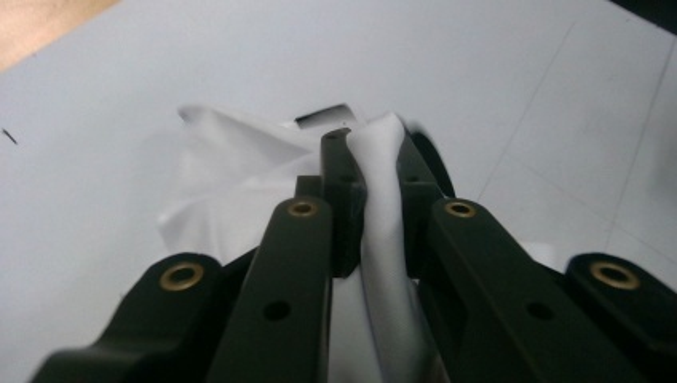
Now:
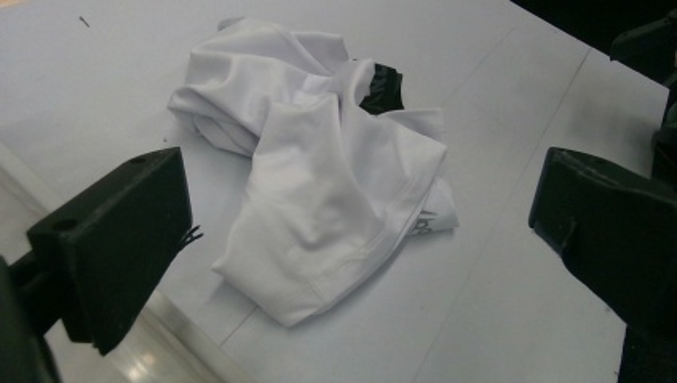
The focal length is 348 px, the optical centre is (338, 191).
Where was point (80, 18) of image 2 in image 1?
[5, 132]
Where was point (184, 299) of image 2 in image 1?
out of view
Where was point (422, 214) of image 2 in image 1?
out of view
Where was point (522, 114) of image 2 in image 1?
[593, 170]
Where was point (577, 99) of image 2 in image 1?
[661, 129]
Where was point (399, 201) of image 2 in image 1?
out of view
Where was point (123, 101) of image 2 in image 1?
[76, 264]
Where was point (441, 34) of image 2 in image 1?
[480, 56]
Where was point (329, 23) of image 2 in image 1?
[334, 68]
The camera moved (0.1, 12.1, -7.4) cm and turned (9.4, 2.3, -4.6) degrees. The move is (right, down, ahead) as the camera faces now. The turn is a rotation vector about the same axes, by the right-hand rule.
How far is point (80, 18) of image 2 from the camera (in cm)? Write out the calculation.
Match in image 1: (5, 132)
Lens distortion: small
Corrected for the turn = (5, 132) rotated by (-9.4, -2.3, 4.6) degrees = (-12, 161)
Parallax in y = 161 - 18 = 143 px
Pixels from centre = 161 - 191 = -30 px
Depth = (focal length · move down - pixels from centre · move ahead) / parallax = (348 · 12.1 - (-30) · (-7.4)) / 143 = (4210.8 - 222) / 143 = 3988.8 / 143 = 27.9 cm
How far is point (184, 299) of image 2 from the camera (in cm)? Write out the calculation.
Match in image 1: out of view, so can't triangulate
Estimated depth ≈ 18.6 cm
